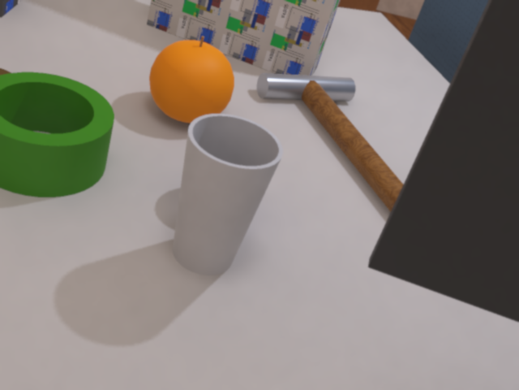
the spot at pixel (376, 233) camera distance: 0.653 metres.
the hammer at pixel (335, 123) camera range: 0.753 metres.
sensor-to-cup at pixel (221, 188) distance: 0.496 metres.
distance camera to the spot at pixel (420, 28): 1.158 metres.
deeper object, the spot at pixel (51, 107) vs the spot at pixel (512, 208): The spot at pixel (51, 107).
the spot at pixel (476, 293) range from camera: 0.391 metres.
